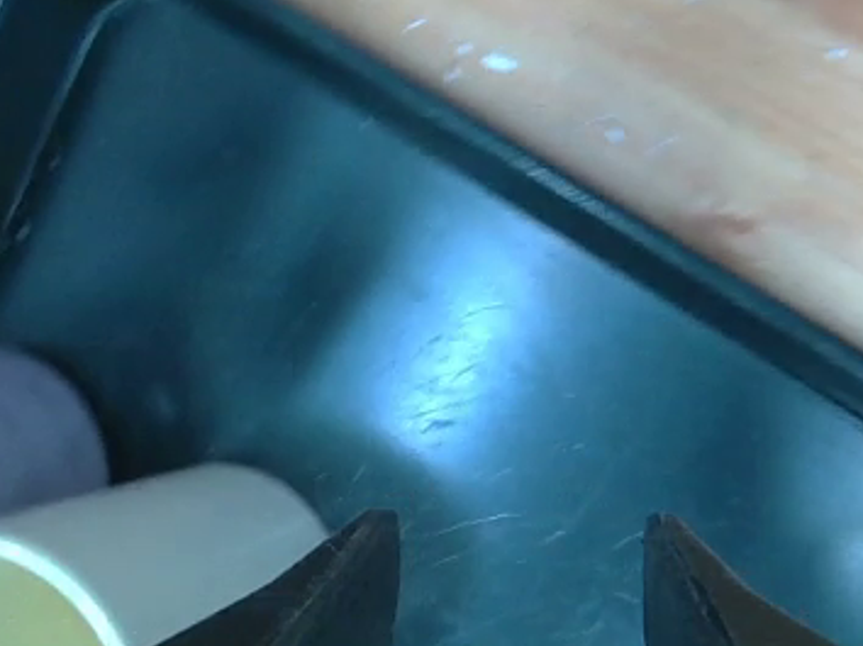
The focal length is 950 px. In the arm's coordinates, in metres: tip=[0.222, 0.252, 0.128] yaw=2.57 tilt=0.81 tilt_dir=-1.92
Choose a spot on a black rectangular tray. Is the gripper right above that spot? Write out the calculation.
Black rectangular tray: pixel (286, 266)
Going straight down, the gripper lands at: (626, 454)
Error right in the image ≈ -0.101 m
Error up in the image ≈ 0.052 m
Image right, in the arm's axes = (cos(yaw), sin(yaw)) = (cos(2.57), sin(2.57)) = (-0.841, 0.541)
Image up, in the arm's axes = (-sin(yaw), cos(yaw)) = (-0.541, -0.841)
Move = error right * image right + error up * image up = -0.101 * (-0.841, 0.541) + 0.052 * (-0.541, -0.841) = (0.057, -0.098) m
Target = tip + move = (0.222, 0.252) + (0.057, -0.098) = (0.279, 0.154) m
Distance to move = sqrt(0.057^2 + (-0.098)^2) = 0.113 m
Lined up (within 0.02 m)? 0.113 >= 0.02, so no
